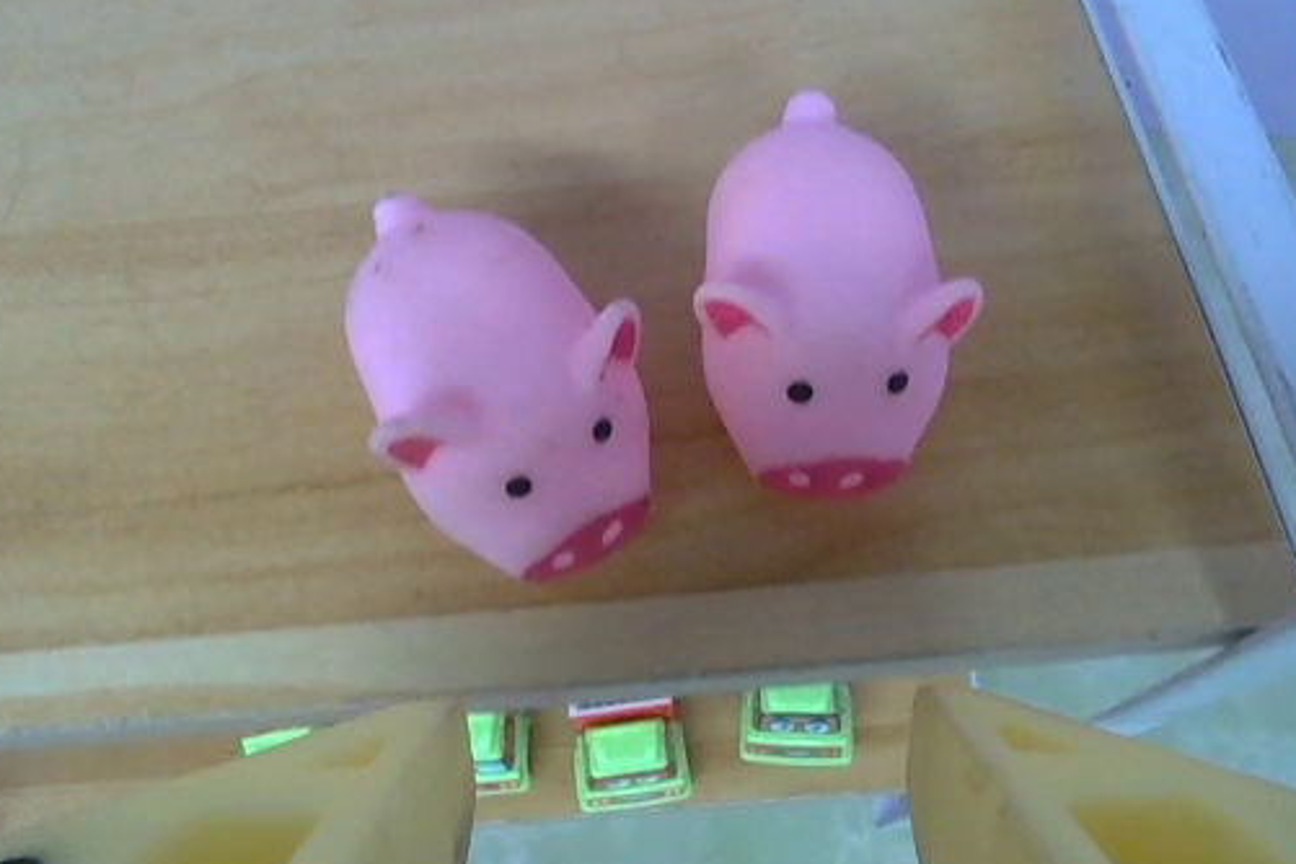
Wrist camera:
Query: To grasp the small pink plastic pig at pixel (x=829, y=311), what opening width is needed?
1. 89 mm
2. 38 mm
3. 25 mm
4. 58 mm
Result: 2
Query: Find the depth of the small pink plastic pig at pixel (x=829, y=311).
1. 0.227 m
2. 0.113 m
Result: 2
